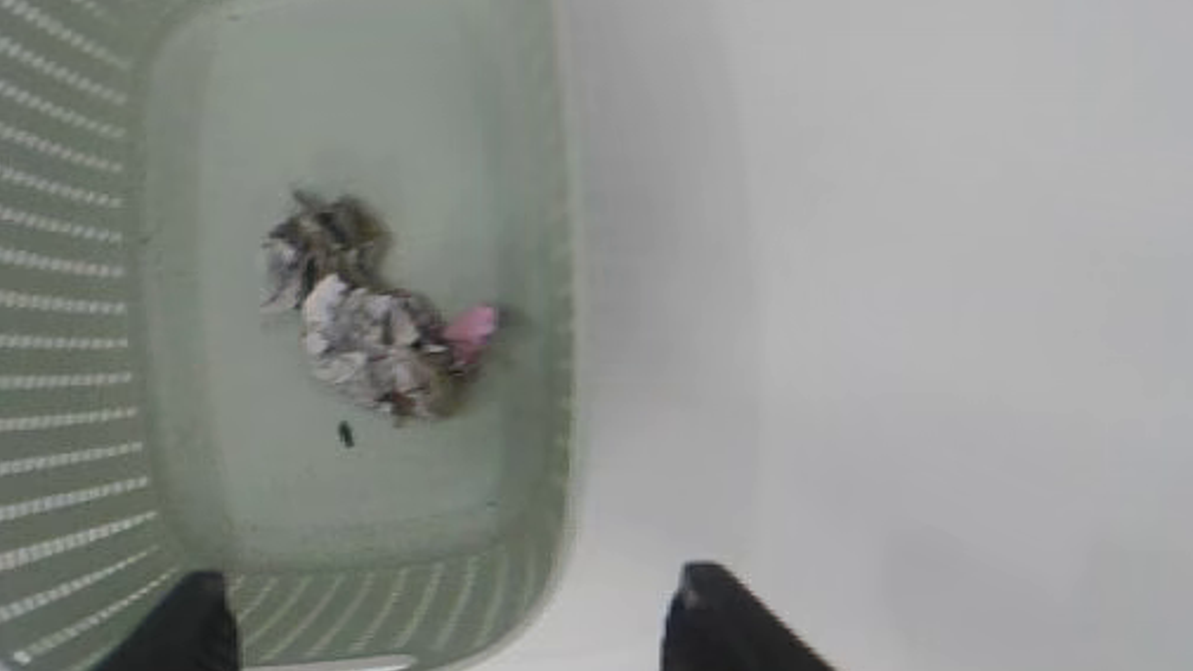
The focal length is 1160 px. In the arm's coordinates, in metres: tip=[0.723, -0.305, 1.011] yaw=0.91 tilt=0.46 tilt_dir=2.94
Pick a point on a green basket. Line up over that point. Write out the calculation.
Green basket: at (178, 29)
Going straight down, the gripper lands at: (557, 463)
Offset right in the picture ≈ -0.127 m
Offset up in the picture ≈ 0.122 m
Picture right, in the arm's axes = (cos(yaw), sin(yaw)) = (cos(0.91), sin(0.91)) = (0.614, 0.790)
Picture up, in the arm's axes = (-sin(yaw), cos(yaw)) = (-0.790, 0.614)
Move = offset right · picture right + offset up · picture up = -0.127 · (0.614, 0.790) + 0.122 · (-0.790, 0.614) = (-0.174, -0.025) m
New position = tip + move = (0.723, -0.305) + (-0.174, -0.025) = (0.549, -0.330) m
Distance to move = √((-0.174)² + (-0.025)²) = 0.176 m
Lined up already (within 0.02 m)? 0.176 ≥ 0.02, so no
